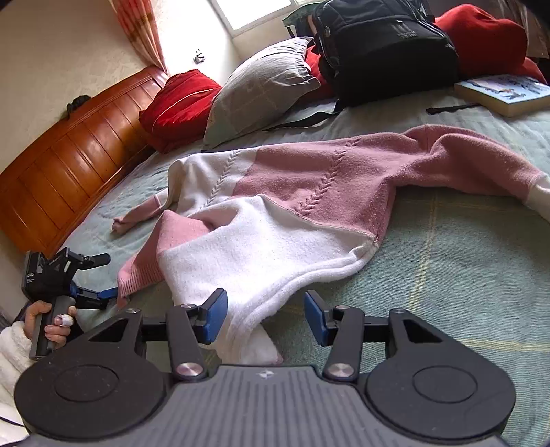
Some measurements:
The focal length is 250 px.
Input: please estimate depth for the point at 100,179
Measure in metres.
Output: 1.211 m.
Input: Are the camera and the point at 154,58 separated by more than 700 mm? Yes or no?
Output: Yes.
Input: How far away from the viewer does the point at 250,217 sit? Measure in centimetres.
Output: 27.2 cm.
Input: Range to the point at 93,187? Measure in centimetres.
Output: 118.1 cm.
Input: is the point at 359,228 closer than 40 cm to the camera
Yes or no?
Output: Yes.
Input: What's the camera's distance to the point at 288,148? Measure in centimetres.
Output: 42.0 cm.
